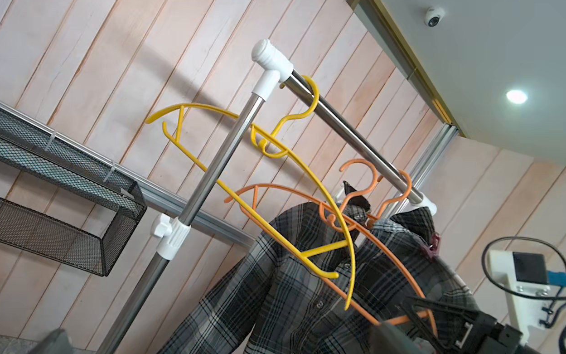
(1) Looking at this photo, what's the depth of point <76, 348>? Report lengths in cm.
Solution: 59.7cm.
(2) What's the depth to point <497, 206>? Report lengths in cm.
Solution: 85.7cm.
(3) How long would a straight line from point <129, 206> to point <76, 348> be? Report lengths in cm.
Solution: 40.7cm.
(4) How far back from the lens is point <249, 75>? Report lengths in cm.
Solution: 62.9cm.
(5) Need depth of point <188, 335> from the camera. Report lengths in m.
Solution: 0.601m.
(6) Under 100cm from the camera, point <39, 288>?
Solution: Yes.
